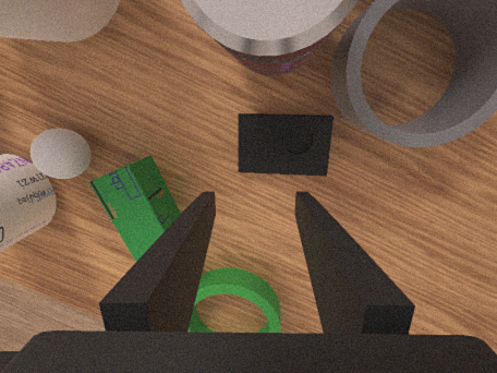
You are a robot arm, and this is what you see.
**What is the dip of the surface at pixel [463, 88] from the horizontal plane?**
90 deg

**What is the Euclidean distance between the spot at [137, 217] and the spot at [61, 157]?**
7.0 centimeters

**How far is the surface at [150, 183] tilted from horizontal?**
90 deg

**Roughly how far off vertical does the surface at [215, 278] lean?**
0 deg

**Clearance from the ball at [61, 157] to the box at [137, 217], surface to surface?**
1.5 centimeters

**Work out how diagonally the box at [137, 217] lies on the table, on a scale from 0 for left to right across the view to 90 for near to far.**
68 deg

